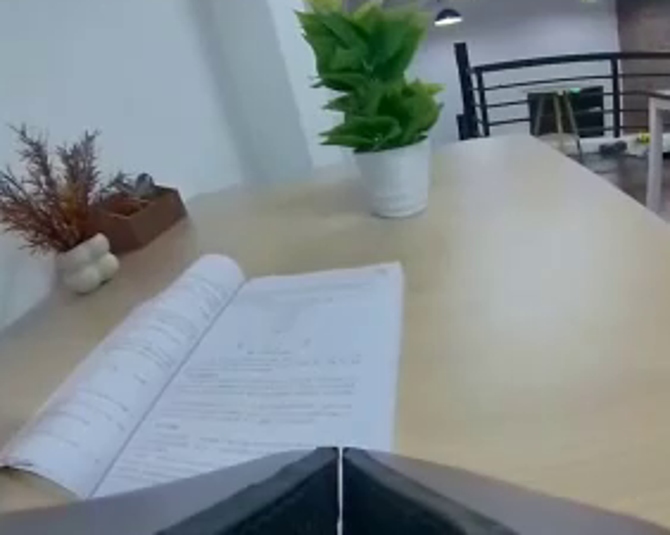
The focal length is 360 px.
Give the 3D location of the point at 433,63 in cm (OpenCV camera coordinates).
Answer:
(145.0, -305.3, 482.1)

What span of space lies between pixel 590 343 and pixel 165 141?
116.1cm

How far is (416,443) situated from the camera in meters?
0.18

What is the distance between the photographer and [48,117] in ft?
2.12

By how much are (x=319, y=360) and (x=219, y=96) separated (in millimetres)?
1395

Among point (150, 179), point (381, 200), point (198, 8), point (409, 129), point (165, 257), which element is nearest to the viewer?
point (409, 129)

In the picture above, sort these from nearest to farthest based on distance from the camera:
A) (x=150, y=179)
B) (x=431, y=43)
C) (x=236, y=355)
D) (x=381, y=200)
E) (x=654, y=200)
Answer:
(x=236, y=355) < (x=381, y=200) < (x=150, y=179) < (x=654, y=200) < (x=431, y=43)

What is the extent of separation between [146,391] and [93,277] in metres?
0.43

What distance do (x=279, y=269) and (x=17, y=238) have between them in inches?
23.01

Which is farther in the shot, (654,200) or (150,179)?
(654,200)

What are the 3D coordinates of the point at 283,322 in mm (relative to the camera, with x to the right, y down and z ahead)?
(-43, 46, 298)

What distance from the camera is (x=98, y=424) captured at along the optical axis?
19.6 centimetres

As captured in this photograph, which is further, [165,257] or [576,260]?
[165,257]

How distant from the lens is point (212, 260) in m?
0.37

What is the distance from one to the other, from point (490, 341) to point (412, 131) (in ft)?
0.93

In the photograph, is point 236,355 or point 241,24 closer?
point 236,355

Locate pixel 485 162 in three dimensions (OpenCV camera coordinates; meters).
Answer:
(0.281, -0.197, 0.626)

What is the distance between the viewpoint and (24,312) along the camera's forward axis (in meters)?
0.57

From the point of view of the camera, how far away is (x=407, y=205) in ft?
1.55

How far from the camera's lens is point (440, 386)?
0.687 feet

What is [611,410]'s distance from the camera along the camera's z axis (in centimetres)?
15.8

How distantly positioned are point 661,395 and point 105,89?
1157 millimetres

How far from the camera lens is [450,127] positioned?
509.4cm
